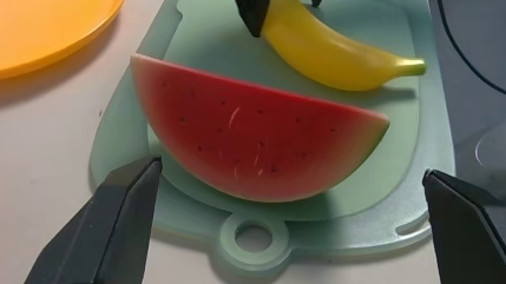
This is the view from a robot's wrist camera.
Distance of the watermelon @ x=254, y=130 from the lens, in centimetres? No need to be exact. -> 21 cm or so.
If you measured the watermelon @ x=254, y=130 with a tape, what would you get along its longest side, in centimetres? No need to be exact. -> It's about 11 cm long.
